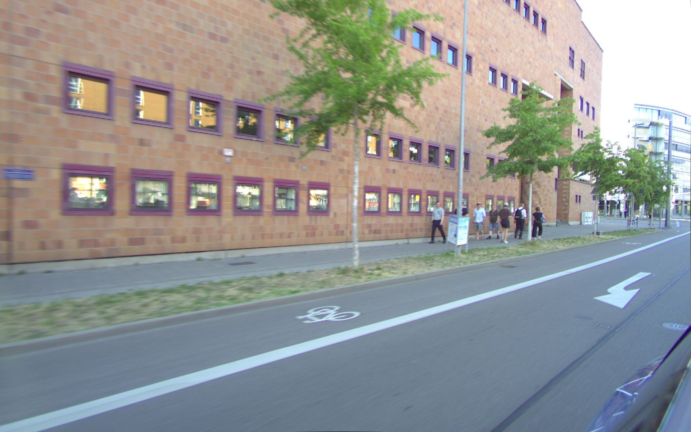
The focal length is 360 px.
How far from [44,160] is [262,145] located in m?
4.79

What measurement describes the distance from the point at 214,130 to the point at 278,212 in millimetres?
2771

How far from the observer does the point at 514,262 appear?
11.0m

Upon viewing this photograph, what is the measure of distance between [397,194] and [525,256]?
4.93 metres

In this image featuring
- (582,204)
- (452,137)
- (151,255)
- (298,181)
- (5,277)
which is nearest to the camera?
(5,277)

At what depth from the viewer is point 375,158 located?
42.4 ft

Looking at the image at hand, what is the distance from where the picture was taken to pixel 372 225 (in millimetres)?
12879

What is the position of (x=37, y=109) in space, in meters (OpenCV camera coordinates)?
(-5.93, -1.92, 6.99)

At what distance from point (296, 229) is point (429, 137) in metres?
7.36

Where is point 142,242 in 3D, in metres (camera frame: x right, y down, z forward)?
(-4.58, 0.68, 8.26)

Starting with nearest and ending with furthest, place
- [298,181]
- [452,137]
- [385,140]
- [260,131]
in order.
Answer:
1. [260,131]
2. [298,181]
3. [385,140]
4. [452,137]

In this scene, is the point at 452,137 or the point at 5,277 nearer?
the point at 5,277

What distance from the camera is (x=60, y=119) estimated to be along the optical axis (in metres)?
7.21

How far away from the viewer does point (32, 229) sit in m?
6.99

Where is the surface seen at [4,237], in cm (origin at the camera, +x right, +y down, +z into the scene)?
(-636, 47, 675)

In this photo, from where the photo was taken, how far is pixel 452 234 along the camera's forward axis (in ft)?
39.1

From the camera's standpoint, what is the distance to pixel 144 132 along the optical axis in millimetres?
8182

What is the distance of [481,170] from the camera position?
17514 millimetres

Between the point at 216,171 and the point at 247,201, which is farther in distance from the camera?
the point at 247,201

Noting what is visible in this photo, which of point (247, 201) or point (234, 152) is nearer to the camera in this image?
point (234, 152)

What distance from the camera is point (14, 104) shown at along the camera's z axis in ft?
22.2

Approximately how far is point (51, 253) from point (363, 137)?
9116mm

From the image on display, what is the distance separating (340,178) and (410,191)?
365cm
